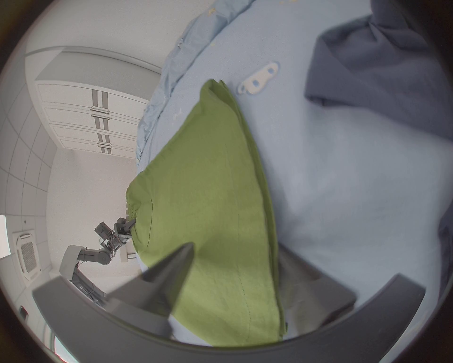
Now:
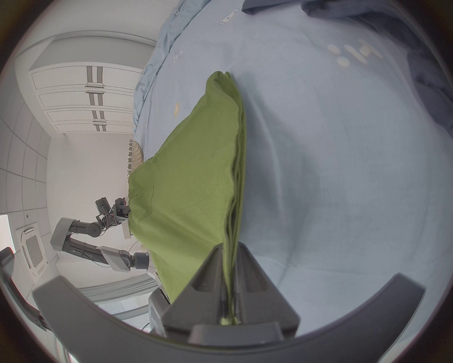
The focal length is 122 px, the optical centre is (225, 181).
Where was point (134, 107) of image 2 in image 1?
[137, 144]
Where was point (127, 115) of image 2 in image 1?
[132, 142]
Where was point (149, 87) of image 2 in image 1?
[151, 128]
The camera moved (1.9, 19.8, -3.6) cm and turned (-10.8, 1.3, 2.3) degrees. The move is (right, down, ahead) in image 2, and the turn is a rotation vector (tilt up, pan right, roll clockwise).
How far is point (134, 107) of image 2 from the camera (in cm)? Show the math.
Match in image 1: (137, 144)
Lens distortion: too large to triangulate
Depth by eye ≈ 76.9 cm
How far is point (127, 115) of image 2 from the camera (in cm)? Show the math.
Match in image 1: (132, 142)
Lens distortion: too large to triangulate
Depth by eye ≈ 141.7 cm
